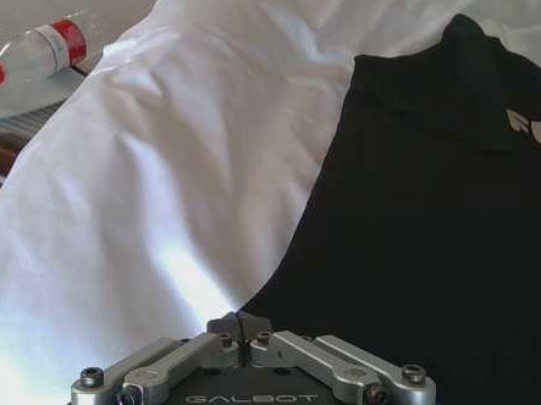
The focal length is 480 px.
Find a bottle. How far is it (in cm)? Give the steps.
Pixel: (39, 50)
Edges: (29, 31), (54, 72)
Size in pixels = sqrt((54 - 29)^2 + (72 - 31)^2) = 48 px
True size ≈ 6.2 cm
Distance from the camera = focal length * true size / size in pixels = 480 * 6.2 / 48 = 62.0 cm
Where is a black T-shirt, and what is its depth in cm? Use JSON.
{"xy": [453, 234], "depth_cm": 39.4}
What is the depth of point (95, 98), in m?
0.36
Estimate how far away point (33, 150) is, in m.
0.33
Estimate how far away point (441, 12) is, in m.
0.77
